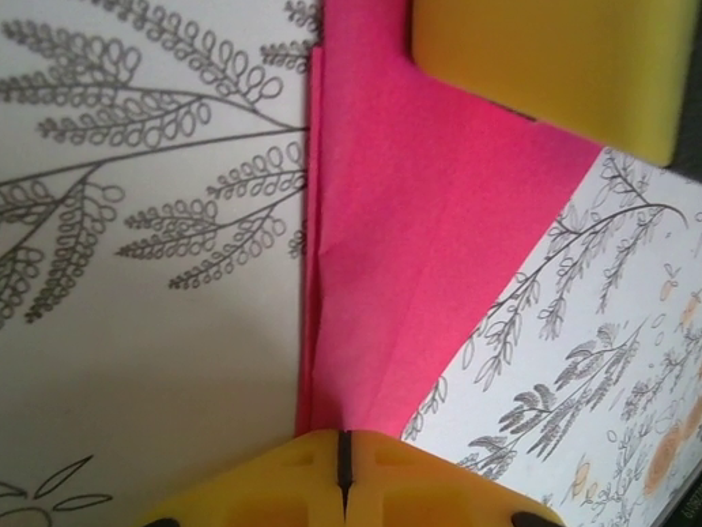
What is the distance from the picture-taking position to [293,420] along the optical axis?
88 millimetres

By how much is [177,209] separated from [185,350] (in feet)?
0.064

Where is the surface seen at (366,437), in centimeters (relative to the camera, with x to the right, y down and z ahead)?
(0.2, 2.8, 8.6)

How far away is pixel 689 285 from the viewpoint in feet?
0.707

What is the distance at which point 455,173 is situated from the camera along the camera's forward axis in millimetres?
93

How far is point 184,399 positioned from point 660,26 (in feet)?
0.235

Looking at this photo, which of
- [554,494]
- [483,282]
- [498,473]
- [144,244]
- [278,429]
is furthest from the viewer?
[554,494]

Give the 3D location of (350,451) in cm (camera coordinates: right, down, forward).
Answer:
(0.0, 2.8, 8.0)

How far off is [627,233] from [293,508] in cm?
13.3

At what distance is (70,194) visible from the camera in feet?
0.183

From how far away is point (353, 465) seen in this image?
0.076m

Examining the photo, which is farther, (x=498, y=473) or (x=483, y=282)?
(x=498, y=473)

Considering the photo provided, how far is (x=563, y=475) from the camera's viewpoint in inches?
7.14

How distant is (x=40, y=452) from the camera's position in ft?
0.202

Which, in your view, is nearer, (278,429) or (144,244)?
(144,244)

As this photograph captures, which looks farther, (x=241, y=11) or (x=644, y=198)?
(x=644, y=198)

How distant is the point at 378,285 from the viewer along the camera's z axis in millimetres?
88

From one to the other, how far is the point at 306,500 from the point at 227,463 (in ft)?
0.059

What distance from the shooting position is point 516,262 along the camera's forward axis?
11.5cm

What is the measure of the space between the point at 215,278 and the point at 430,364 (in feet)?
0.171

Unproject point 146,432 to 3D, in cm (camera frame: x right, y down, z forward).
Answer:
(-2.8, 2.3, 7.0)

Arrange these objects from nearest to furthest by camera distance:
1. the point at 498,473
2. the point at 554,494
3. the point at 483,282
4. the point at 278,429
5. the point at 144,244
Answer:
1. the point at 144,244
2. the point at 278,429
3. the point at 483,282
4. the point at 498,473
5. the point at 554,494

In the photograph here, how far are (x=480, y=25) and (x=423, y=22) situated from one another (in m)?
0.010
